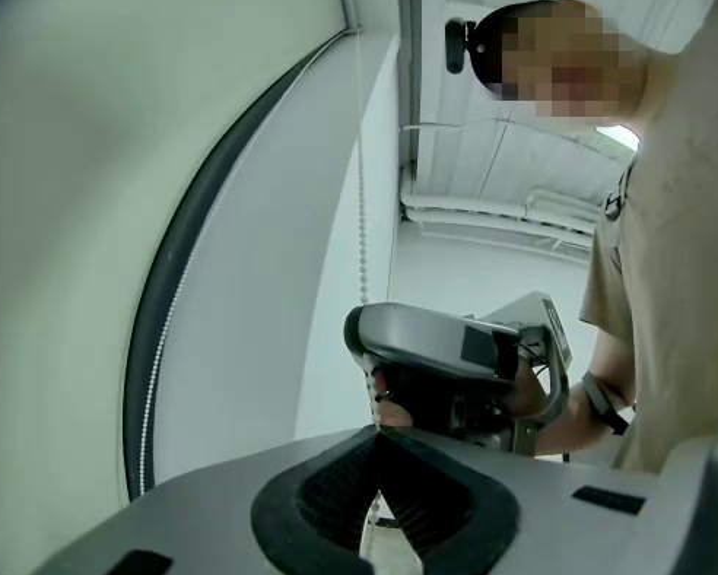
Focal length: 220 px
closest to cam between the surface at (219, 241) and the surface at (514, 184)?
the surface at (219, 241)

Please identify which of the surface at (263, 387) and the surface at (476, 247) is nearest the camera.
the surface at (263, 387)

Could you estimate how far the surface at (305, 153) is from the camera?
0.34 metres

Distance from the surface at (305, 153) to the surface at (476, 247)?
1.93 metres

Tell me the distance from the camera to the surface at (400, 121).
1.37 metres

